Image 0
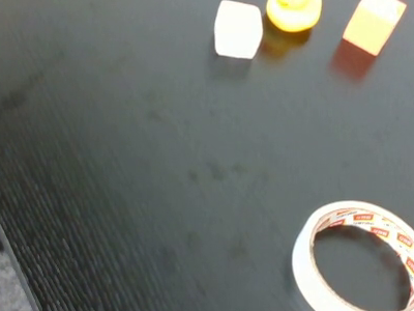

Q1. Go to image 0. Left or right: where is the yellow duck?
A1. right

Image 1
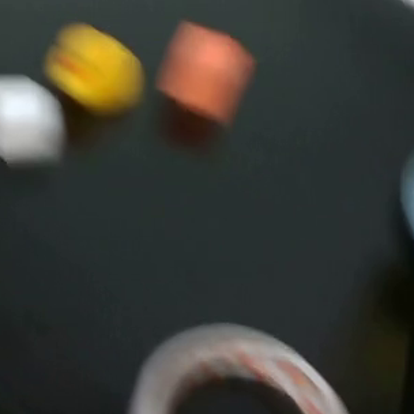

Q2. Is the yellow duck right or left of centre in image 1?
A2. left

